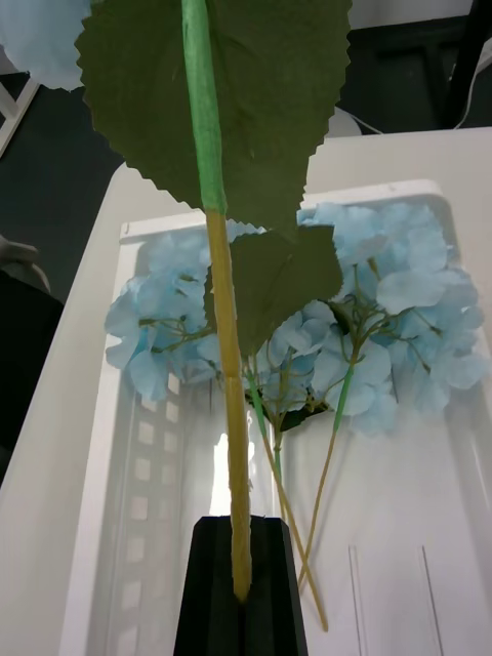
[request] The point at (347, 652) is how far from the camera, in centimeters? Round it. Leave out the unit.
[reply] 27
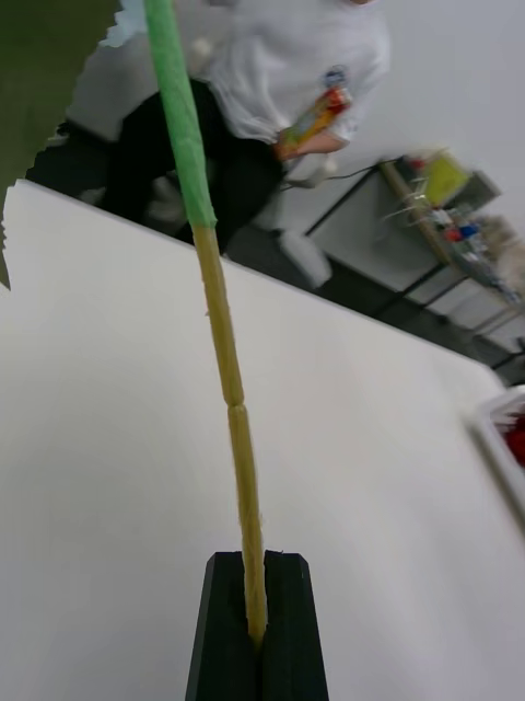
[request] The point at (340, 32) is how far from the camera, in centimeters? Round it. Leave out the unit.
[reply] 109
